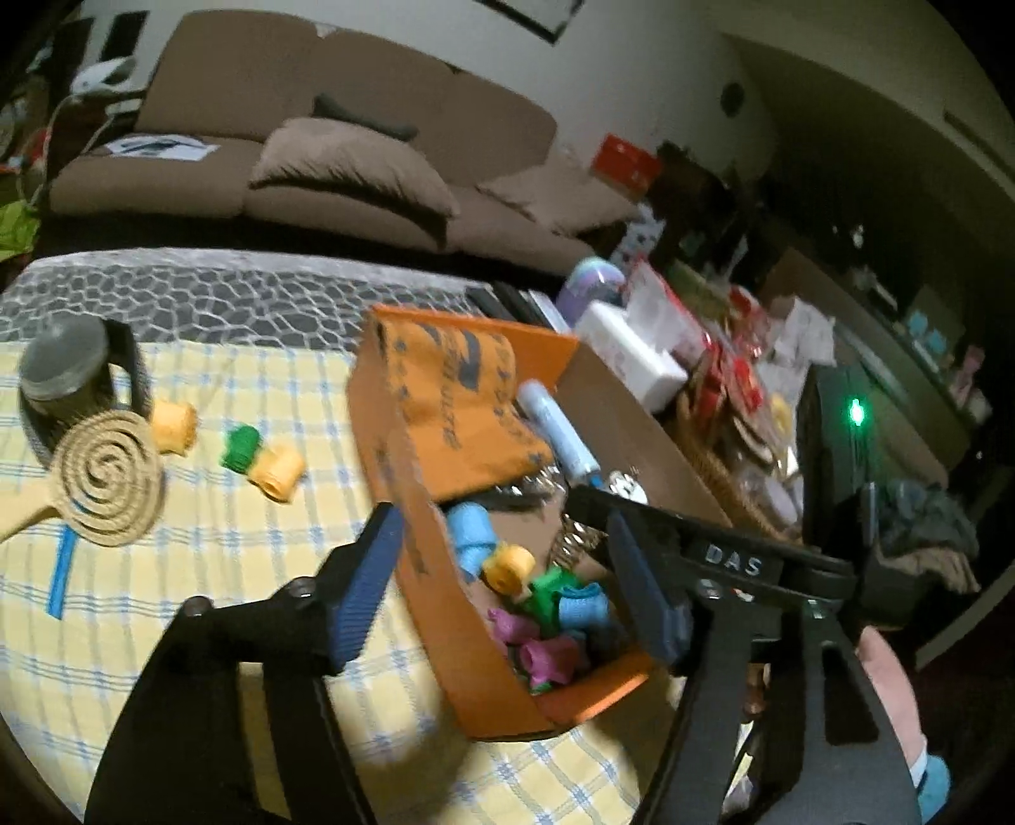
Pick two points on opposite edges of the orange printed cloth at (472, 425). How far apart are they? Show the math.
Real size ~ 12.6 cm
Opposite edges: (439, 326), (493, 484)
Apparent size = sqrt((493 - 439)**2 + (484 - 326)**2) = 167 px
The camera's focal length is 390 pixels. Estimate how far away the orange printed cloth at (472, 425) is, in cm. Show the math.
Distance from the camera = focal length * real size / apparent size = 390 * 12.6 / 167 = 29.4 cm
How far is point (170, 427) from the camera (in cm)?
19.0
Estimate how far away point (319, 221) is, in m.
0.775
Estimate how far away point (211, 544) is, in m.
0.180
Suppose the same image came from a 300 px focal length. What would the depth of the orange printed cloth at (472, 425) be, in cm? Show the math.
Distance from the camera = focal length * real size / apparent size = 300 * 12.6 / 167 = 22.6 cm
